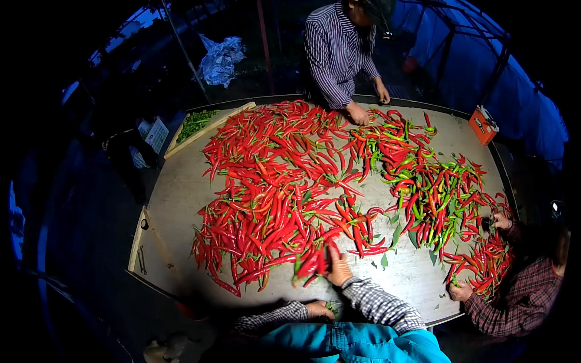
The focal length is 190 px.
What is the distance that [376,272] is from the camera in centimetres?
55.9

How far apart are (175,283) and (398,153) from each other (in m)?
1.151

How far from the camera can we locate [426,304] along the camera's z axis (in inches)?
17.40

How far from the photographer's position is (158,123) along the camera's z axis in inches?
72.37

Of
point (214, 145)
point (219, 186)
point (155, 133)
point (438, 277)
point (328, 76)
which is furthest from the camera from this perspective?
point (155, 133)

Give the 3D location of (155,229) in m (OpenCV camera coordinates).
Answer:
(-0.698, 0.234, 0.739)

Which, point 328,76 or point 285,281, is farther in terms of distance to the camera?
point 328,76

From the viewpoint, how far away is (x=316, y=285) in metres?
0.567

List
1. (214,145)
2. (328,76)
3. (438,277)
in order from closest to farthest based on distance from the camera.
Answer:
(438,277)
(328,76)
(214,145)

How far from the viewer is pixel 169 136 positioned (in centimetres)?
203.0

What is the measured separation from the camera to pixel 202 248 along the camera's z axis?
2.216ft

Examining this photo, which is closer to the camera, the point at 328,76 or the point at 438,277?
the point at 438,277

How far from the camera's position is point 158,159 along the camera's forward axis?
1.816 metres

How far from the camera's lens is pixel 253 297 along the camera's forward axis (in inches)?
22.57

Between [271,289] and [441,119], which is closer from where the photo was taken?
[271,289]

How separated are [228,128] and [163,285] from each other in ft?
2.893

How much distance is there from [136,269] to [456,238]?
61.10 inches

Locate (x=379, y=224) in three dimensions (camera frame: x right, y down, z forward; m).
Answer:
(0.336, 0.156, 0.650)

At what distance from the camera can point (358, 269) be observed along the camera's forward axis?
0.582 m

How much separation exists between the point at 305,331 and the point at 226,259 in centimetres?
47.8

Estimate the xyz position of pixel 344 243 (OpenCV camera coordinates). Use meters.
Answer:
(0.190, 0.217, 0.635)

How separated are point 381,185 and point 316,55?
0.610 m

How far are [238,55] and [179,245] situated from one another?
13.386 feet
